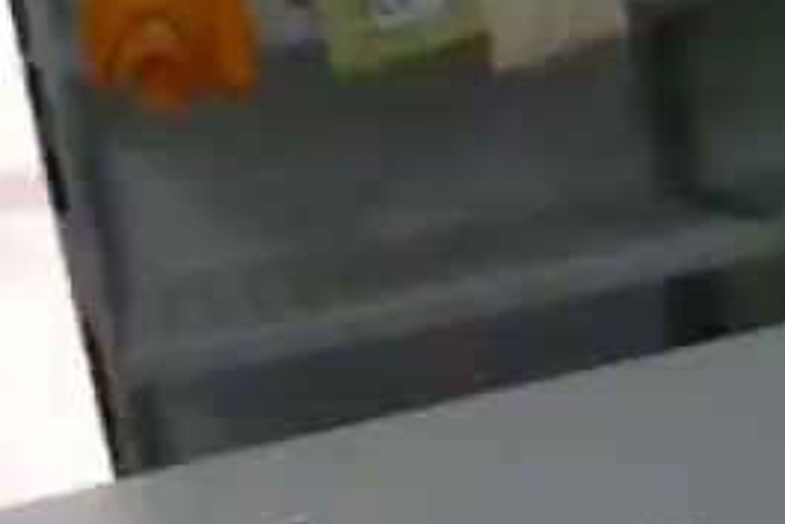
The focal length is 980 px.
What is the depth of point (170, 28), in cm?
104.6
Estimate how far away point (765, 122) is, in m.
1.380
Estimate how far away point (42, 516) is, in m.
0.585
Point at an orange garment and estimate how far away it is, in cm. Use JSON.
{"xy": [167, 31], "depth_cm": 104.4}
